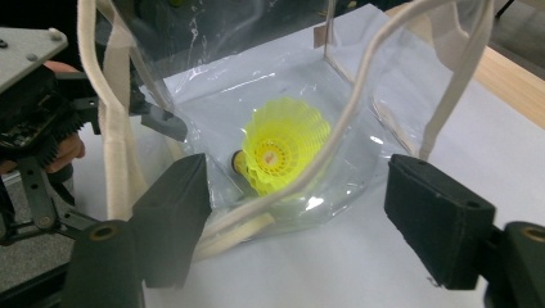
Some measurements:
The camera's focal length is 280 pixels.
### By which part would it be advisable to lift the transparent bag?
By its fabric straps

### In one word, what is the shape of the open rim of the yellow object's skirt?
Round

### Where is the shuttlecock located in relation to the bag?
The shuttlecock is inside the transparent bag.

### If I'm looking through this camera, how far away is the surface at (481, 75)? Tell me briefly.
About 39.3 centimetres from the camera.

